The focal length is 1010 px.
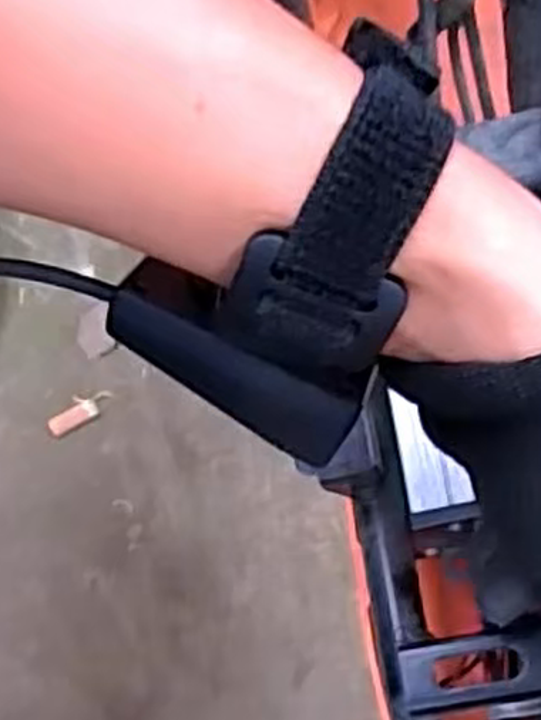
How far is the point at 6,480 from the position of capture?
1.991 ft

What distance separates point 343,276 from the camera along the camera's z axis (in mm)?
211

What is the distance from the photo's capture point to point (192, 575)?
0.579 metres

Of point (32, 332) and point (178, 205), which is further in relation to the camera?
point (32, 332)

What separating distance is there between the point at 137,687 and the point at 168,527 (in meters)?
0.093

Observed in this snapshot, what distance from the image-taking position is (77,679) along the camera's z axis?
1.851ft

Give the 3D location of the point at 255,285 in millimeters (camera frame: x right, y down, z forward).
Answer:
(-3, -15, 216)

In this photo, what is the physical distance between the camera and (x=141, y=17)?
19.5 centimetres

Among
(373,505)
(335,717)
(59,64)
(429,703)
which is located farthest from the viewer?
(335,717)

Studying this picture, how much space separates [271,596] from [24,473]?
0.164 m

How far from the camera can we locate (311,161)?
20.4 centimetres

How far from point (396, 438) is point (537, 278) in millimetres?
147

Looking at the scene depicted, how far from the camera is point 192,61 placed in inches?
7.76

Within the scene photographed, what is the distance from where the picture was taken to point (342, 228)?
20.6 centimetres

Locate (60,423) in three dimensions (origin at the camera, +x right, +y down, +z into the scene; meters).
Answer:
(-0.124, 0.039, 0.609)

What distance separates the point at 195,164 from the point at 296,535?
1.316 ft

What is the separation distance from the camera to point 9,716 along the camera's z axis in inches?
22.02

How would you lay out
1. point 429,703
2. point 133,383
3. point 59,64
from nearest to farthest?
1. point 59,64
2. point 429,703
3. point 133,383

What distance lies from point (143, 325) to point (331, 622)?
340mm

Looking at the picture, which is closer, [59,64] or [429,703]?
[59,64]

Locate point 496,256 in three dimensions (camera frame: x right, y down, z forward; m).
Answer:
(0.045, -0.020, 0.205)

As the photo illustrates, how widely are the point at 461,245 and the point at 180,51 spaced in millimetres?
64

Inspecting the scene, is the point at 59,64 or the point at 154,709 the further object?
the point at 154,709
